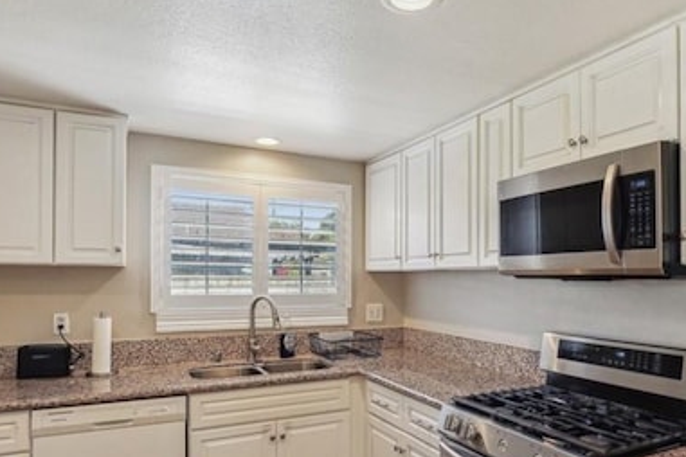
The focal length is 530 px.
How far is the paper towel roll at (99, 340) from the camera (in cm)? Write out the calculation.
Opposite edges: (103, 312), (100, 376)
Real span ~ 33.5 cm
Apparent span = sqrt((103 - 100)**2 + (376 - 312)**2) = 64 px
Distance = focal length * real span / apparent span = 530 * 33.5 / 64 = 277.4 cm
